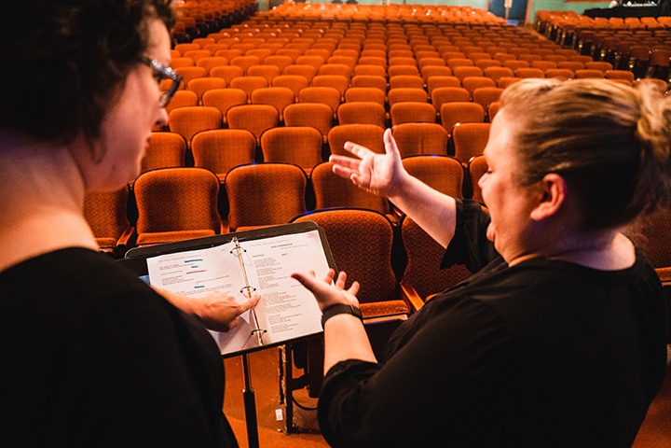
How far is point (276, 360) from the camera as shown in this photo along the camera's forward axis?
2268 mm

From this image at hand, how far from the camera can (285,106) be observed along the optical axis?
430 cm

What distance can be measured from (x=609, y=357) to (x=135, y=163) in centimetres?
73

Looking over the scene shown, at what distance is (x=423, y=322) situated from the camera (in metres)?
0.86

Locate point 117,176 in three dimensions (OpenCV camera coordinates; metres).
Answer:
(-0.28, -0.06, 0.61)

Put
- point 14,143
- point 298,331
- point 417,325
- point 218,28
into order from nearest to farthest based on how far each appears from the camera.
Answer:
point 14,143, point 417,325, point 298,331, point 218,28

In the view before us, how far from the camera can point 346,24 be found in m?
11.0

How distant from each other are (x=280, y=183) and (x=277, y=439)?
133 cm

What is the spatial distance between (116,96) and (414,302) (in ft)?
5.37

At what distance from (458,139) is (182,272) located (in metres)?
2.95

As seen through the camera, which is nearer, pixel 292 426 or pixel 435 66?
pixel 292 426

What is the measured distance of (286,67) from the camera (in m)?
5.93

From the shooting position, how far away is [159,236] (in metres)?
2.42

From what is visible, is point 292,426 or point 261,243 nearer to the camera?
point 261,243

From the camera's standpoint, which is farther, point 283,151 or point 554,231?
point 283,151

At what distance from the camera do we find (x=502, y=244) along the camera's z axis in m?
0.85

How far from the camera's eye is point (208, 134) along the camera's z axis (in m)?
3.31

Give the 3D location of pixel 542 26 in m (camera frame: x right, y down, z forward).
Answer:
(5.95, -5.66, 13.74)

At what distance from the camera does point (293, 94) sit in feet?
15.5

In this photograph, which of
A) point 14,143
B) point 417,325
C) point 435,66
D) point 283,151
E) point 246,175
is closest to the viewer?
point 14,143

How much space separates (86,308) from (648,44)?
11007 millimetres

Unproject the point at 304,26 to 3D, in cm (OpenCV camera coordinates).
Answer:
(-67, -422, 1026)

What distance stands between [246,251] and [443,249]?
120 centimetres
